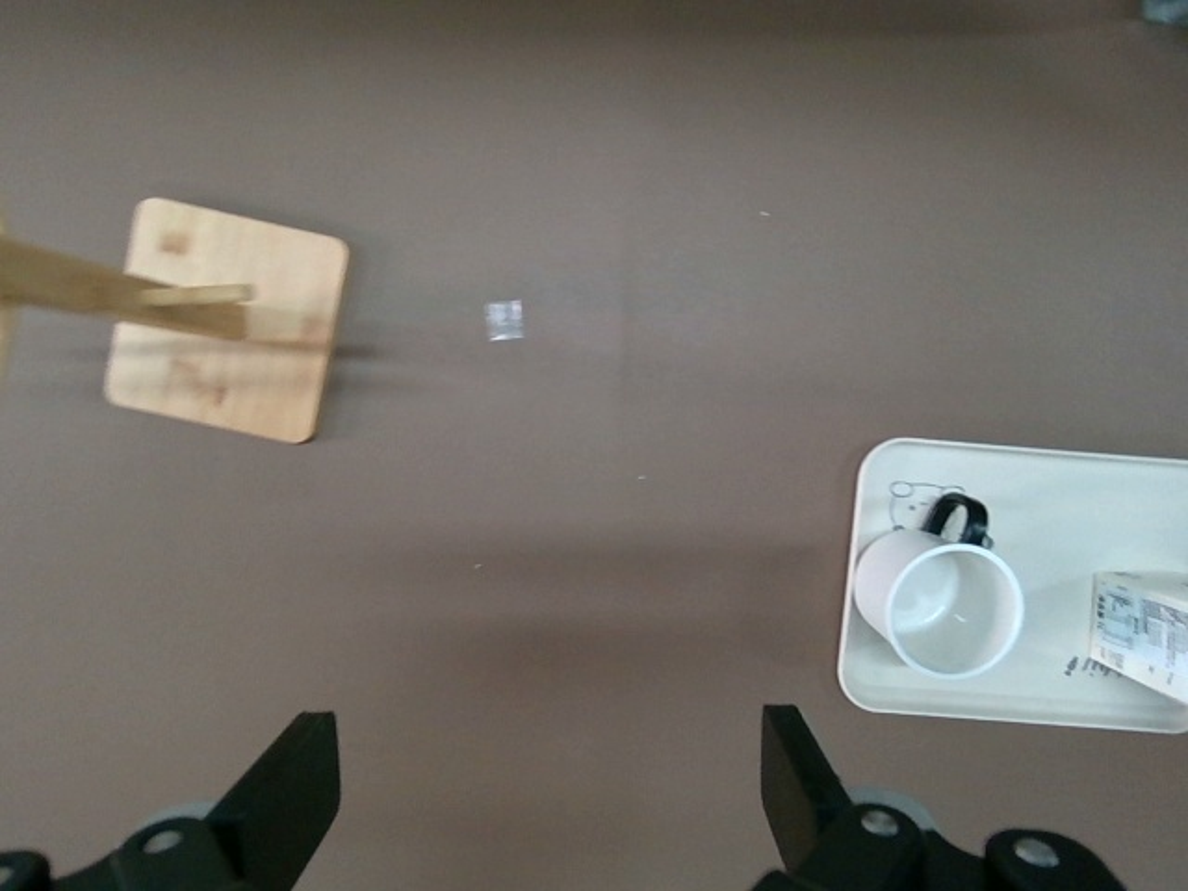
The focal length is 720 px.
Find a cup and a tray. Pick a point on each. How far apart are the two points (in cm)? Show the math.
Cup: at (942, 598), depth: about 57.3 cm
Tray: at (1073, 515), depth: about 56.7 cm
Difference in the image plane: about 12.3 cm
Depth difference = 57.3 - 56.7 = 0.6 cm
Total distance = sqrt(difference in the image plane^2 + depth difference^2) = sqrt(12.3^2 + 0.6^2) = 12.3 cm
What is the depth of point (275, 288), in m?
0.55
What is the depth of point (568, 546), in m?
0.57
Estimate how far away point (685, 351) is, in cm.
55.8
